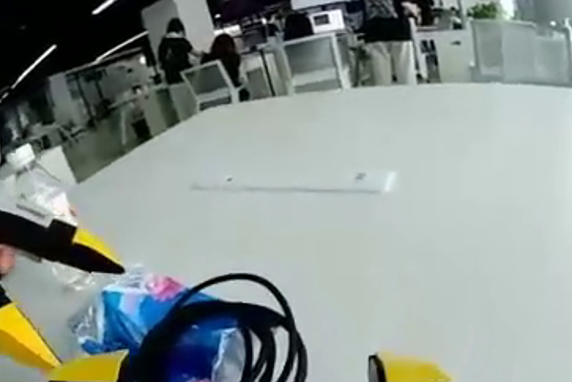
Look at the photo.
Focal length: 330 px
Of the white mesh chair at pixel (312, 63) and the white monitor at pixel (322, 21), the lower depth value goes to the white mesh chair.
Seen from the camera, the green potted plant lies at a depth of 2070 mm.
